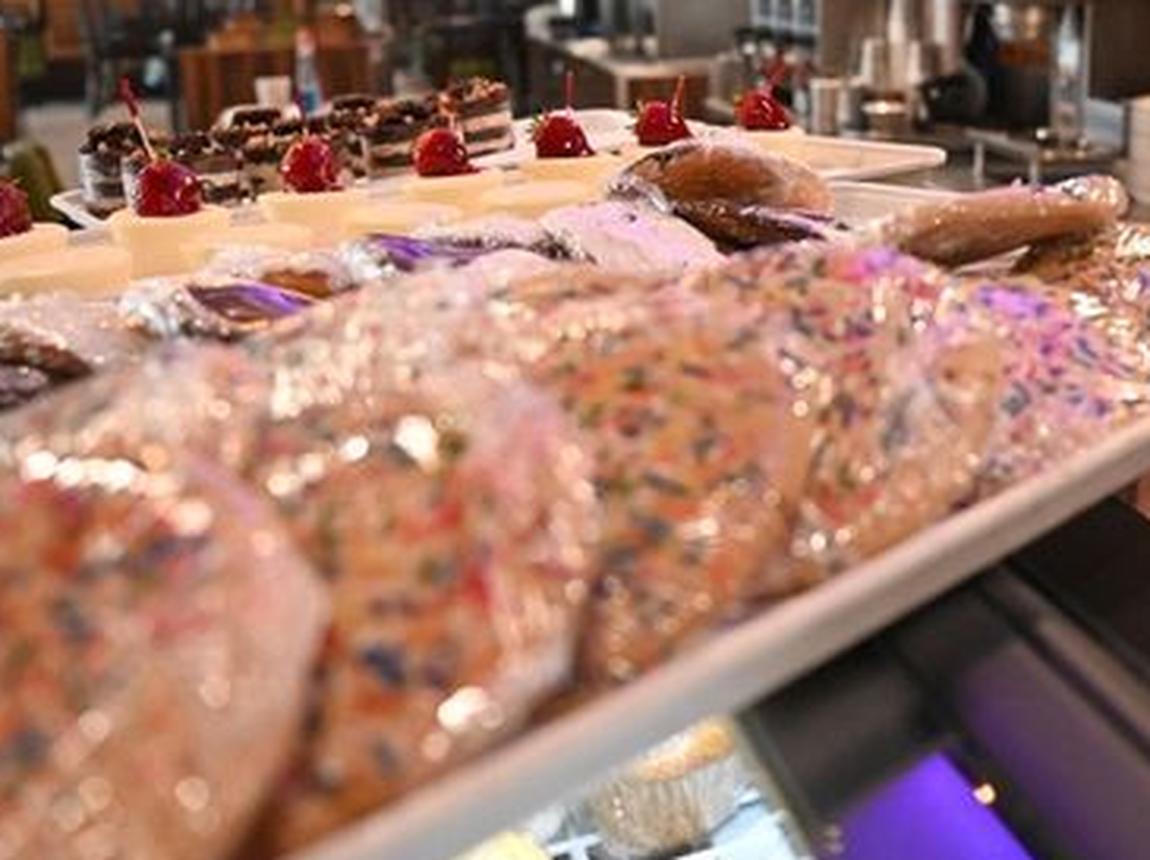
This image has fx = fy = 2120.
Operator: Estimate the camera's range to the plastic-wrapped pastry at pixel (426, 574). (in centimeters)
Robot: 63.9
